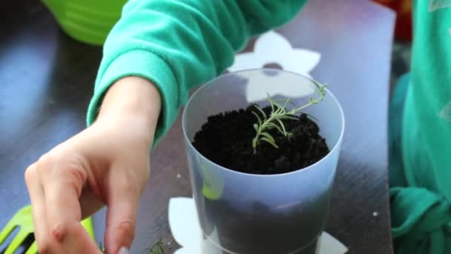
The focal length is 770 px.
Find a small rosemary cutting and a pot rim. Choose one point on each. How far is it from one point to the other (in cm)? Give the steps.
Small rosemary cutting: at (279, 116), depth ≈ 60.2 cm
Pot rim: at (235, 171), depth ≈ 54.9 cm
Gap in the image plane ≈ 5.3 cm
Depth gap = 60.2 - 54.9 = 5.3 cm
Total distance = sqrt(gap in the image plane^2 + depth gap^2) = sqrt(5.3^2 + 5.3^2) = 7.5 cm
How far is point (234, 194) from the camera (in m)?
0.567
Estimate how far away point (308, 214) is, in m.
0.592
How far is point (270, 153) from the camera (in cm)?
57.9
